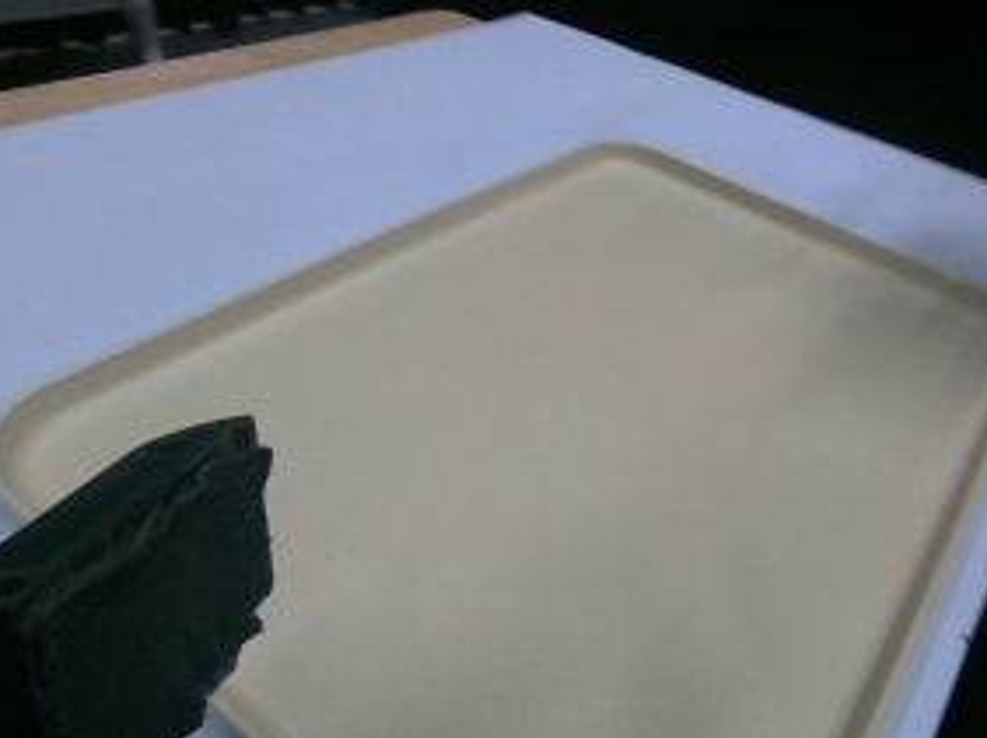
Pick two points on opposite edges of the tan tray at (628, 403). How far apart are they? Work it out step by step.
Physical size: about 27.2 cm
Edges: (145, 342), (900, 660)
Size in pixels = sqrt((900 - 145)^2 + (660 - 342)^2) = 819 px
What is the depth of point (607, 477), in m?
0.268
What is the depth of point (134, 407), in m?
0.257
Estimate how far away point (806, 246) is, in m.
0.421
